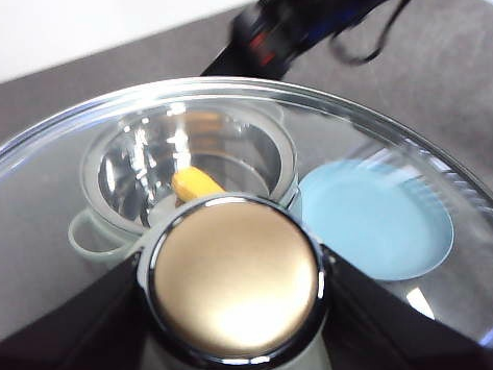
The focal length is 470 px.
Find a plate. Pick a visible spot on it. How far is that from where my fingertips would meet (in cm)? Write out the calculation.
Where the fingertips would meet: at (232, 260), depth ≈ 13.3 cm
Plate: at (376, 217), depth ≈ 61.3 cm
Forward = object depth - fingertip depth = 61.3 - 13.3 = 48.0 cm
Right of the fingertips ≈ 18.6 cm
Down from the fingertips ≈ 4.0 cm
Distance = √(forward² + right² + down²) = √(48.0² + 18.6² + 4.0²) = 51.6 cm
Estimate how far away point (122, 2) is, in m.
0.91
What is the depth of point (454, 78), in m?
0.83
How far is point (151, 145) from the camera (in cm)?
19.7
